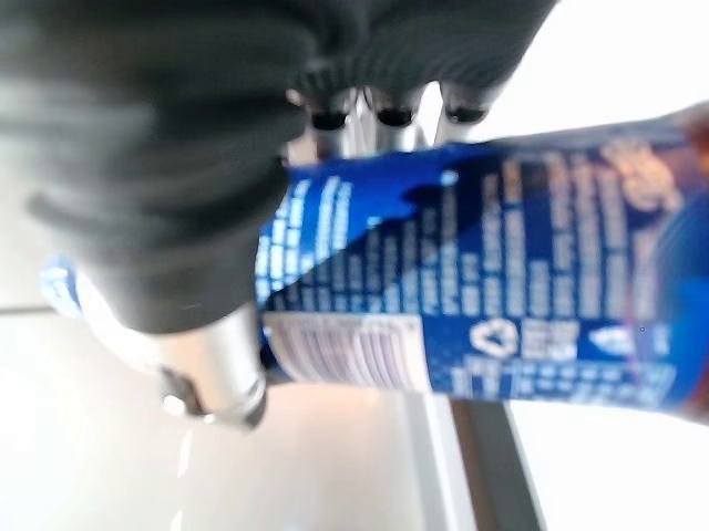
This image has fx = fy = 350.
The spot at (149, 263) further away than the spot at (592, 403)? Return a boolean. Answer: False
